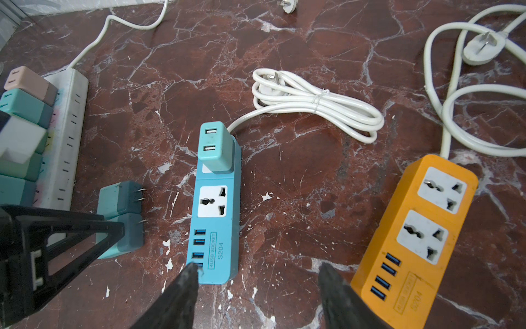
Query: remaining TCP advance to the white plastic power strip at (55, 182)? Answer in cm. A rough figure will do. Don't use digits.
Result: sixteen centimetres
Query: Does the TCP fall short of the blue power strip at (214, 225) after 6 centimetres along its heading? Write 1 for yes and 0 for no.
Result: 1
Query: How big is the gap between the gripper tips and the teal cube plug at (216, 143)? Answer in cm. A rough figure will do. Don't use digits.
Result: twelve centimetres
